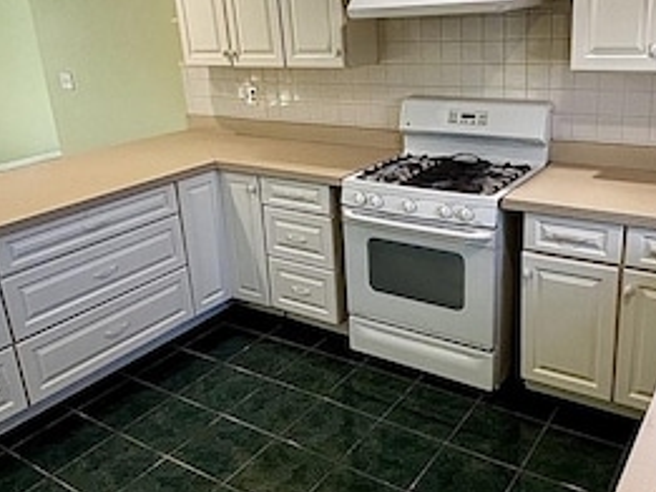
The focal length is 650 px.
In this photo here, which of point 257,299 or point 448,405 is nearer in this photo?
point 448,405

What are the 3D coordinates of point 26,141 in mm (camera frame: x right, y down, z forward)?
(-3131, -1123, 7081)

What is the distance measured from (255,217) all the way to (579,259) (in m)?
1.60

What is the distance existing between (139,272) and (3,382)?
71 cm

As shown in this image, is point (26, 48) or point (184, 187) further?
point (26, 48)

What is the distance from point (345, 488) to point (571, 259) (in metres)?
1.14

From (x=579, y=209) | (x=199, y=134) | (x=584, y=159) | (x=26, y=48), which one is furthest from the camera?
(x=26, y=48)

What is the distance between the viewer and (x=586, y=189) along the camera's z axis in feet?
7.81

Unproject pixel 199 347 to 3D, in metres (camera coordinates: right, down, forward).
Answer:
(-0.62, 0.50, 3.34)

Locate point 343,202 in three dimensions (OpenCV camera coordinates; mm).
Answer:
(80, -197, 2798)

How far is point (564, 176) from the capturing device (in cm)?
254

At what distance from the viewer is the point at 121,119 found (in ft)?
14.3

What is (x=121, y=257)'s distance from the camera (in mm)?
2996

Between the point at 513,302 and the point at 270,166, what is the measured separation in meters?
1.26

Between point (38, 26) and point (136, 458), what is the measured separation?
10.5ft

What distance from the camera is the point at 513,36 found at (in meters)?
2.67

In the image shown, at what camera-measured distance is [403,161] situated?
2.93 metres

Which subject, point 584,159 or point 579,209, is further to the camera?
point 584,159

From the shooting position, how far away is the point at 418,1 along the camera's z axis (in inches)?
95.8

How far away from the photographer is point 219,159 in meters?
3.27

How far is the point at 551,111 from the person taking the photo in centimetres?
266

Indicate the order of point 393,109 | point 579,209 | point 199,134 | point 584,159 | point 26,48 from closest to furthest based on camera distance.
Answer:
point 579,209, point 584,159, point 393,109, point 199,134, point 26,48

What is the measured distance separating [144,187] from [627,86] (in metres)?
2.10
